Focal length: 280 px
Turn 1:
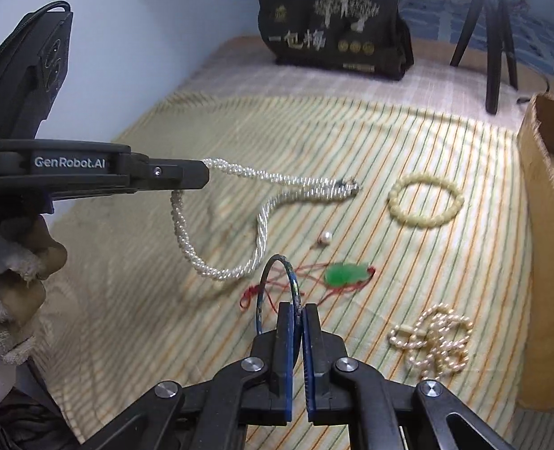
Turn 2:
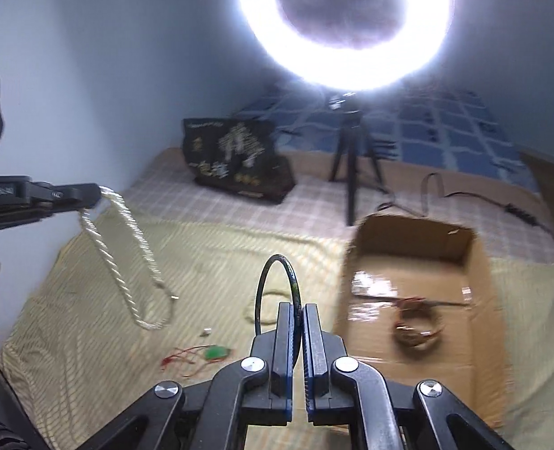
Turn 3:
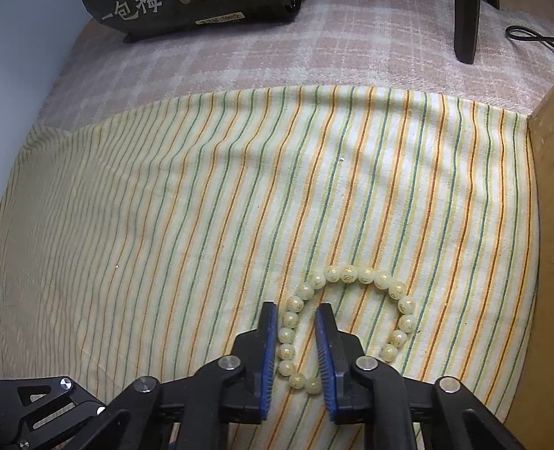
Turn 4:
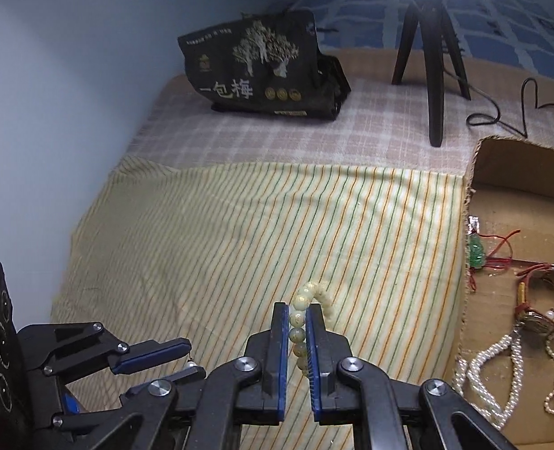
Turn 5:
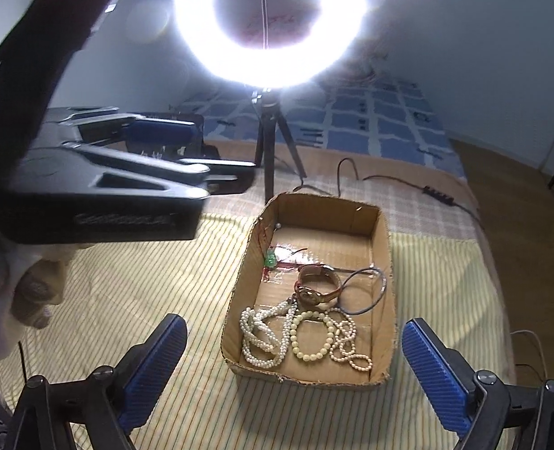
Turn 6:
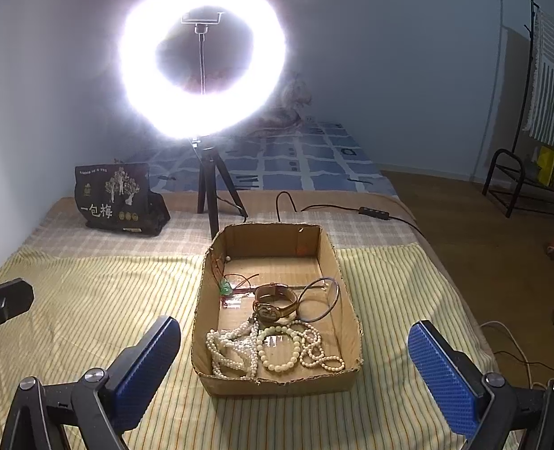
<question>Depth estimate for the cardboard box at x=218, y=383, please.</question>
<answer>~0.227 m</answer>
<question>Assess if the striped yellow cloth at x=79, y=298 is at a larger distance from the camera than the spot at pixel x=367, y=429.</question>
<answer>yes</answer>
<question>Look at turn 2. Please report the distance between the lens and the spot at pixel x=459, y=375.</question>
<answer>~0.216 m</answer>
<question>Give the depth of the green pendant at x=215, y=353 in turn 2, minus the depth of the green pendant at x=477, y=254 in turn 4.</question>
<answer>0.108 m</answer>
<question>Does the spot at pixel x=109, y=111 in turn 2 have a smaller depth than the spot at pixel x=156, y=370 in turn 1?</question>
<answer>no</answer>
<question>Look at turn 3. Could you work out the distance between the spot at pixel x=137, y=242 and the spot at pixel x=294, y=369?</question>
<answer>~0.118 m</answer>
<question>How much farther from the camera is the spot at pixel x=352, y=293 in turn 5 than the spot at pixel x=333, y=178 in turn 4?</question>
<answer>0.071 m</answer>
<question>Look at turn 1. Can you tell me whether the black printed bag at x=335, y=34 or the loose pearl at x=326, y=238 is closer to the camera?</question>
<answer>the loose pearl</answer>
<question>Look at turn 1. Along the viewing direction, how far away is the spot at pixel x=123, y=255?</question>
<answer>~0.267 m</answer>
